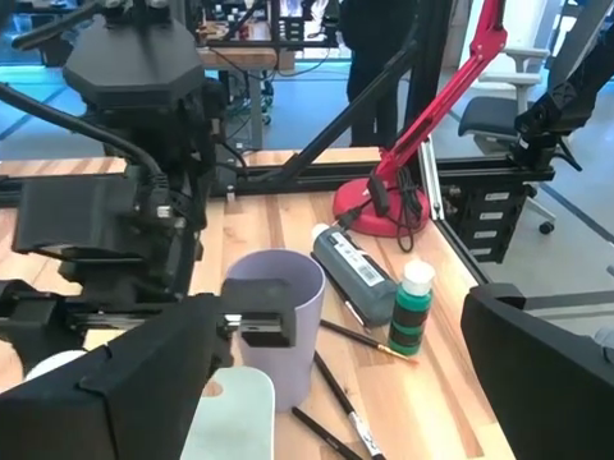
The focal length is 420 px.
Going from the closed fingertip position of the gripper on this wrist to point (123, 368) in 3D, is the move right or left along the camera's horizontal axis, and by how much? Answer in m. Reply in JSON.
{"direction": "left", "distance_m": 0.039}

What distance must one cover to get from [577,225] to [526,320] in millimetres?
2527

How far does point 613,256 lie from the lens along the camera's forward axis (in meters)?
1.959

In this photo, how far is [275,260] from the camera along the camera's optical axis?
13.72 inches

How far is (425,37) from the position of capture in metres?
0.607

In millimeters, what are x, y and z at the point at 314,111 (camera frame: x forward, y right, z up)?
(3382, 57, 963)

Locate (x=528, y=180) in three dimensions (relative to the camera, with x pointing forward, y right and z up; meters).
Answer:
(0.754, 0.408, 0.091)

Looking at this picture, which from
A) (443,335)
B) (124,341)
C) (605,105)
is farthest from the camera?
(605,105)

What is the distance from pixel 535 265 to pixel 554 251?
0.624ft

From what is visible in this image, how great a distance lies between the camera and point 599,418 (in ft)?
0.211

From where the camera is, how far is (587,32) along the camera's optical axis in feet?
5.766

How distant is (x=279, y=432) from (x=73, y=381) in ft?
1.066

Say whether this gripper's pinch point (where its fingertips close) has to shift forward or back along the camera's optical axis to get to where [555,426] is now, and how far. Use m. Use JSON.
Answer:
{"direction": "back", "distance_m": 0.036}

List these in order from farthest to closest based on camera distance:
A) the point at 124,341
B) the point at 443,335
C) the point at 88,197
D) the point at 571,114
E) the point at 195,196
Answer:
the point at 571,114 > the point at 443,335 > the point at 195,196 > the point at 88,197 > the point at 124,341

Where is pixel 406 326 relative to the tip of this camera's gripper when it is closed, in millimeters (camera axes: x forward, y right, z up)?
(288, 84, -73)

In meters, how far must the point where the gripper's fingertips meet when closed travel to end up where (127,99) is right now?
0.151

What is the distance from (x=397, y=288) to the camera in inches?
17.13

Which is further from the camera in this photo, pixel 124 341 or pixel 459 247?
pixel 459 247

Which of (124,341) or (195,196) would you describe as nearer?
(124,341)

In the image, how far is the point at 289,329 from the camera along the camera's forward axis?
8.55 inches

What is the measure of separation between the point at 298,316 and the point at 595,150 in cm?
358.4

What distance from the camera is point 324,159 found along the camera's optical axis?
800mm

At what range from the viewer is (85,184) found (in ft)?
0.587

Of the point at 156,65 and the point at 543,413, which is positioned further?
the point at 156,65

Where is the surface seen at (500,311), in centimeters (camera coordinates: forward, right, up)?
(9.3, 4.4, -1.8)

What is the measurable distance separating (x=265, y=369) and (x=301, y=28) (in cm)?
194.6

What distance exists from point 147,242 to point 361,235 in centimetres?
42.5
